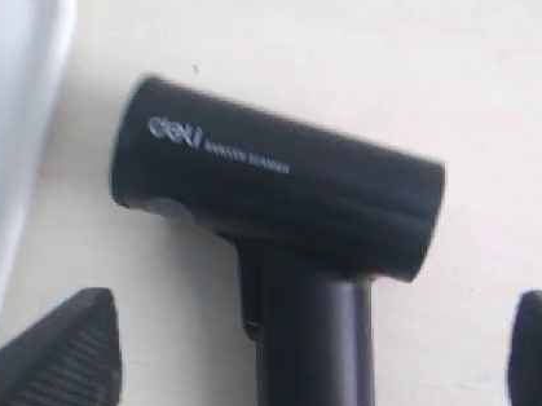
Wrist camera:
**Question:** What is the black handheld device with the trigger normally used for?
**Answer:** Reading barcodes

**Question:** How far away is the black pistol-shaped barcode scanner @ (x=278, y=198) from the hand's fingertips?
**Answer:** About 6.4cm.

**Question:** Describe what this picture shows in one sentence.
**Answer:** A black deli barcode scanner with a pistol-style handle lies on a pale surface, with part of a whitish object at the left edge and dark gripper fingers at the lower left and right edges.

